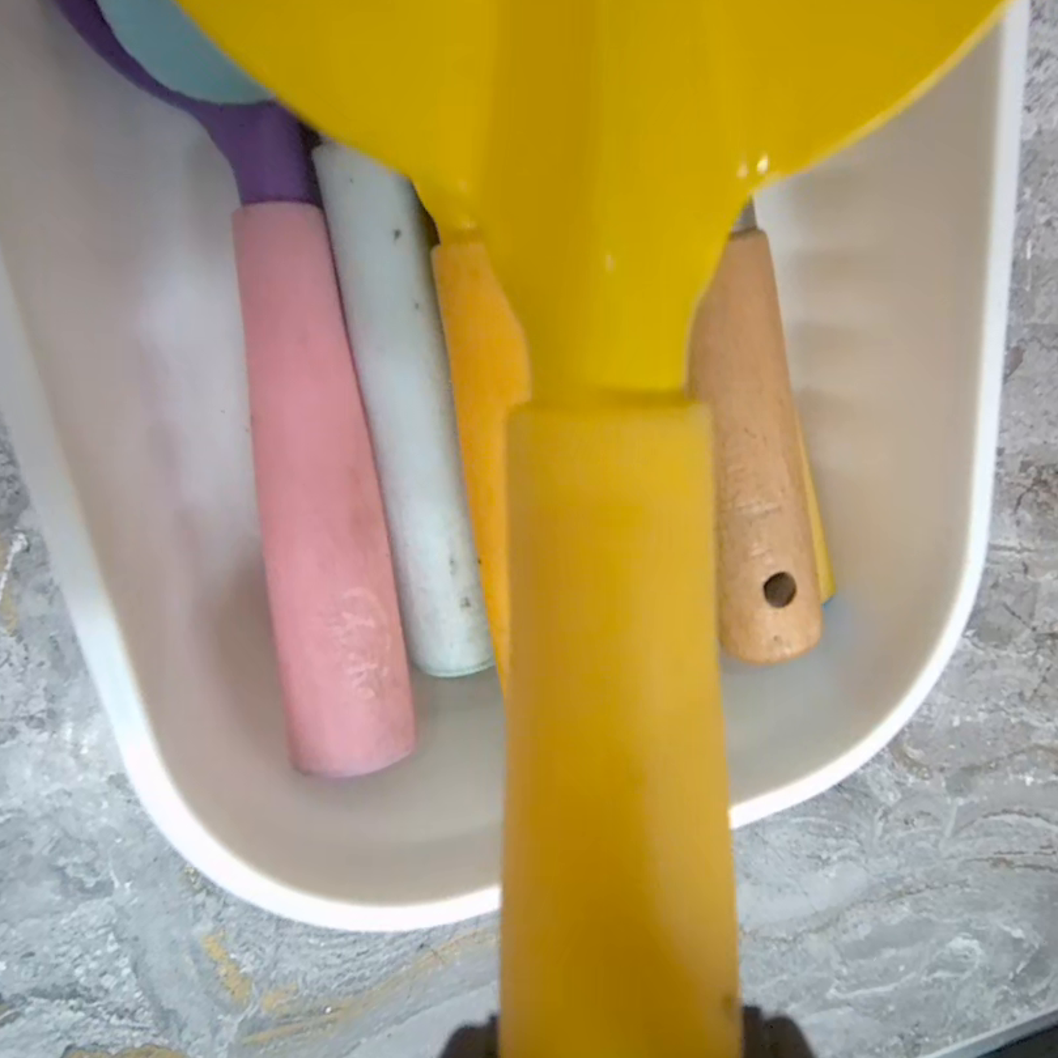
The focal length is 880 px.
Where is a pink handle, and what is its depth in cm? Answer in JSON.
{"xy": [323, 534], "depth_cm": 16.3}
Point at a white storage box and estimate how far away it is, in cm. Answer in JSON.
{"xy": [80, 186], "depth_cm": 15.3}
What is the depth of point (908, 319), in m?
0.175
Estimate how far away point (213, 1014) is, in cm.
22.4
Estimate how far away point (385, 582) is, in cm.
17.2
